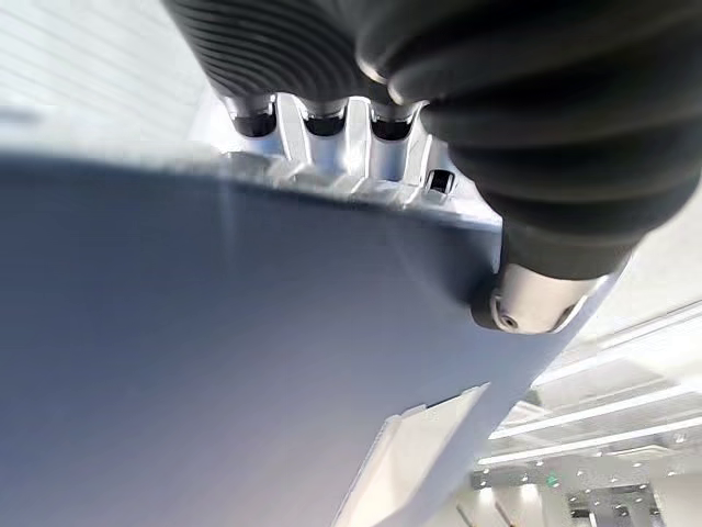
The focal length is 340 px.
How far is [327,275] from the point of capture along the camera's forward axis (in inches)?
3.08

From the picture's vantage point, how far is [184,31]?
7.0cm

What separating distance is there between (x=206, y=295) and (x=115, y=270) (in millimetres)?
15

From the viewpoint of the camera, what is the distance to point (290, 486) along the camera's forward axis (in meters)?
0.124

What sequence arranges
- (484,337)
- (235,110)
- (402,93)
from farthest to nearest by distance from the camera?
(484,337) > (235,110) > (402,93)

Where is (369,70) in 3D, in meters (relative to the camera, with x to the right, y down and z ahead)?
(0.002, -0.038, 0.063)

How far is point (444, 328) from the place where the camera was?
0.118 metres

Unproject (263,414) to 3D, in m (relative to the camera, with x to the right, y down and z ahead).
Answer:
(-0.026, 0.037, 0.095)

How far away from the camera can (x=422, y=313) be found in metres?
0.107

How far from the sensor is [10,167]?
0.045 metres

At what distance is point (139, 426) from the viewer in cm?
7.9

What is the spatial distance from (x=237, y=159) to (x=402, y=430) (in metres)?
0.130

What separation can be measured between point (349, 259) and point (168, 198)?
3.8cm

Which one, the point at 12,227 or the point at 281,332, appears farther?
the point at 281,332

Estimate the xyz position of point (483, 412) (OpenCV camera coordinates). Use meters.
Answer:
(0.065, 0.068, 0.179)

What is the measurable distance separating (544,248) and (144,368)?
9.4 centimetres

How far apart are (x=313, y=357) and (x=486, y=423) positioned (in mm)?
139

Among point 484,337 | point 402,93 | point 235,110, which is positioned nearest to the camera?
point 402,93

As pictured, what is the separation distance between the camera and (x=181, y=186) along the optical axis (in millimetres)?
55

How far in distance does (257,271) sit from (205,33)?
0.049 meters

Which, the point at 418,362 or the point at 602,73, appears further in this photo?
the point at 418,362

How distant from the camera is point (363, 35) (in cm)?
5.8

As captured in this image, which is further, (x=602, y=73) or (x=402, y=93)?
(x=402, y=93)
